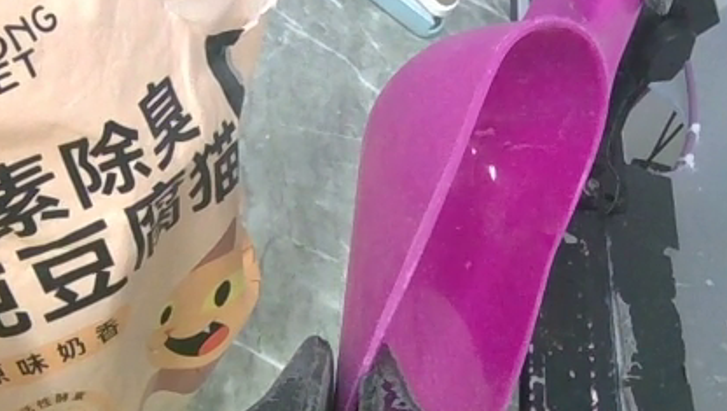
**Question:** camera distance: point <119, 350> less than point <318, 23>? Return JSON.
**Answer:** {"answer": true}

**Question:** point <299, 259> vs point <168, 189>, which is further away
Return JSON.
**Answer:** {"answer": "point <299, 259>"}

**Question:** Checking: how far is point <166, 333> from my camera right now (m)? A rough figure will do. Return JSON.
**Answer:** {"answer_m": 0.29}

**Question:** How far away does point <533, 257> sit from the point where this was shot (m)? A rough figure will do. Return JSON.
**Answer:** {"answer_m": 0.18}

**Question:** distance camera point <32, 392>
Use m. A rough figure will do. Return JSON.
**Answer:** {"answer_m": 0.23}

